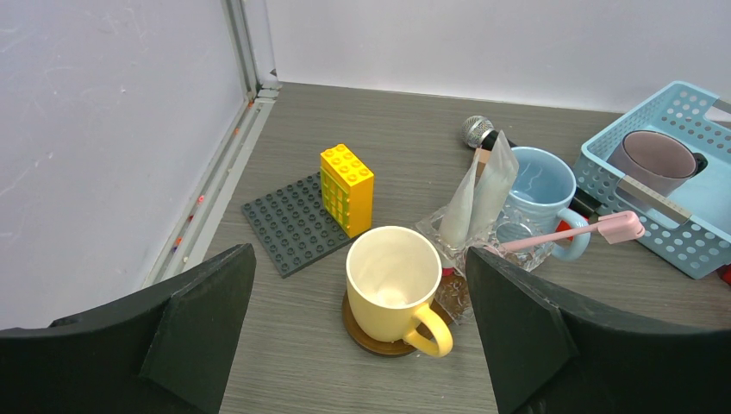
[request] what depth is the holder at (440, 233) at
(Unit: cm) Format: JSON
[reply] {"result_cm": 36.3}
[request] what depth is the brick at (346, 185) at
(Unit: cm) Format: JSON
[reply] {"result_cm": 41.0}
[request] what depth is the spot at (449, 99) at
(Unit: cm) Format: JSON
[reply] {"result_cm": 69.3}
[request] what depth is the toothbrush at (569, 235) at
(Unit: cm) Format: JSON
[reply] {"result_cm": 32.5}
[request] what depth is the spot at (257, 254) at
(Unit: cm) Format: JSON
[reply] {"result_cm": 46.6}
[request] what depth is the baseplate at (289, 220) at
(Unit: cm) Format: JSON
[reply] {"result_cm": 49.0}
